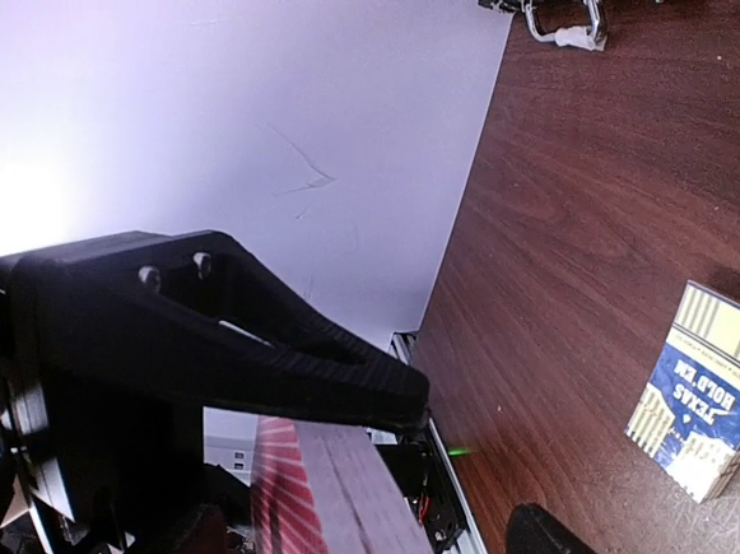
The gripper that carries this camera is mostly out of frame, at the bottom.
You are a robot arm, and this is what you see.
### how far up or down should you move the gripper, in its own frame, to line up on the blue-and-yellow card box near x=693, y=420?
down 1.1 in

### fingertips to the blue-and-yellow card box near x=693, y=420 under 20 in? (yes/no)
yes

